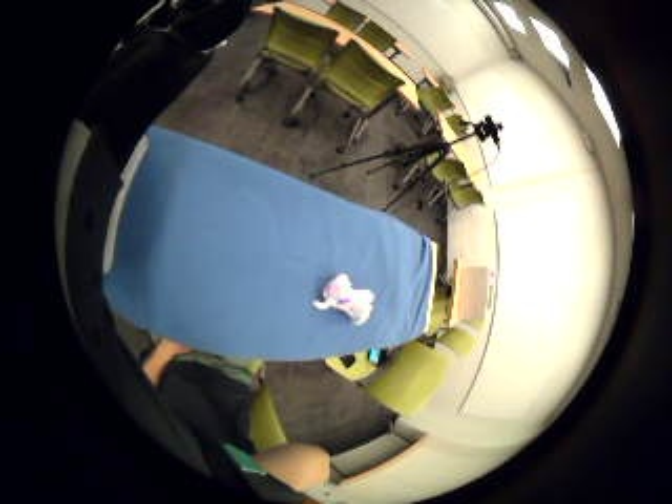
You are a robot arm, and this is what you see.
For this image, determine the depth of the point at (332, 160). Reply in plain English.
Relative to the camera, the point at (332, 160) sits at a depth of 125.6 cm.
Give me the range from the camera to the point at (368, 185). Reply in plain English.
Looking through the camera, the point at (368, 185) is about 144.3 cm away.
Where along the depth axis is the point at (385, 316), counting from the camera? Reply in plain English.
In camera coordinates, the point at (385, 316) has a depth of 52.2 cm.
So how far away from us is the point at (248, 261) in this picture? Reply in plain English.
Looking through the camera, the point at (248, 261) is about 30.7 cm away.
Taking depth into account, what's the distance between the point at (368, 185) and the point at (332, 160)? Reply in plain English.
In the real scene, the point at (368, 185) and the point at (332, 160) are separated by 41.2 cm, point to point.
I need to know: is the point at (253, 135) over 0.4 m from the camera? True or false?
true
